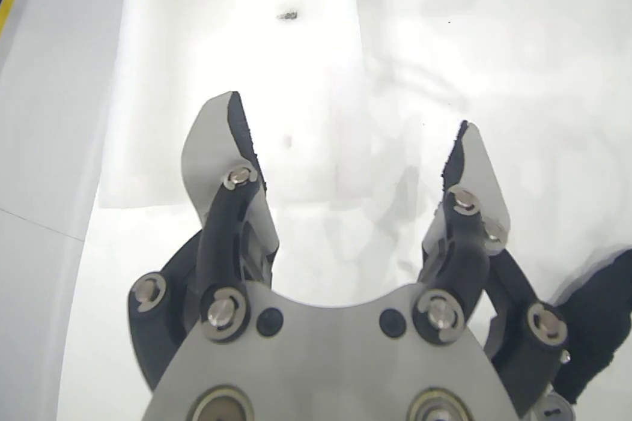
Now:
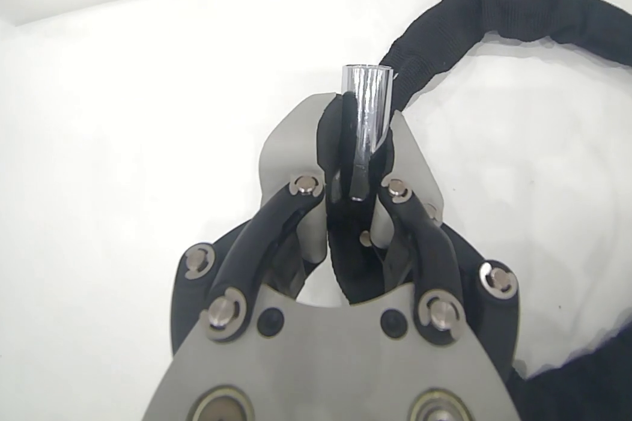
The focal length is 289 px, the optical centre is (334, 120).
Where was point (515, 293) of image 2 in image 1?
on the gripper
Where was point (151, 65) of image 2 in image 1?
[314, 278]
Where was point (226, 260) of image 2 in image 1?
on the gripper
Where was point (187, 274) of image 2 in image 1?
on the gripper
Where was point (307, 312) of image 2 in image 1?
on the gripper
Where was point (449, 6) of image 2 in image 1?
[619, 279]
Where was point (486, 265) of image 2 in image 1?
on the gripper
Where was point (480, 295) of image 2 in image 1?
on the gripper
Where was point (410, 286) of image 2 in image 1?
on the gripper
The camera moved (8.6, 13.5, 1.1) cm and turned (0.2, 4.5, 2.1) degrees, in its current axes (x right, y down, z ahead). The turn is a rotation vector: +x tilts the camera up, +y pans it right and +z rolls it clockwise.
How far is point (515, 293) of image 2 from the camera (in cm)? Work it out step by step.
In image 1: it moves with the camera, so can't triangulate
Estimated depth ≈ 6.5 cm
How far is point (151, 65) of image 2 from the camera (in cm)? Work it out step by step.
In image 1: (314, 278)
Lens distortion: small
Corrected for the turn = (314, 278) rotated by (-0.2, -4.5, -2.1) degrees = (297, 282)
Disparity in y = 282 - 65 = 217 px
Pixels from centre = 282 - 120 = 162 px
Depth = (focal length × move down - pixels from centre × move ahead) / disparity = (289 × 13.5 - 162 × 1.1) / 217 = (3901.5 - 178.2) / 217 = 3723.3 / 217 = 17.2 cm
